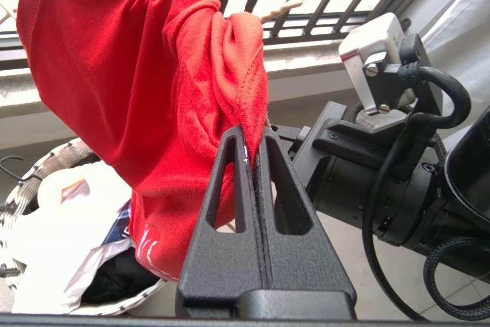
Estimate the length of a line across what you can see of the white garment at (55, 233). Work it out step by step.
Physical span ≈ 17.1 cm
Edges: (31, 212), (96, 270)
Apparent span = √((96 − 31)² + (270 − 212)²) = 87 px
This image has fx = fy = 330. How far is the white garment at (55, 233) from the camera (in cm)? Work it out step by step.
Depth = focal length × physical span / apparent span = 330 × 17.1 / 87 = 64.9 cm
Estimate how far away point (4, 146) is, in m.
0.913
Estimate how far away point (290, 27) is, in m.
1.101
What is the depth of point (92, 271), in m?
0.613
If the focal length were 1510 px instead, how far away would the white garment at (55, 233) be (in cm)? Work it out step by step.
Depth = focal length × physical span / apparent span = 1510 × 17.1 / 87 = 296.8 cm
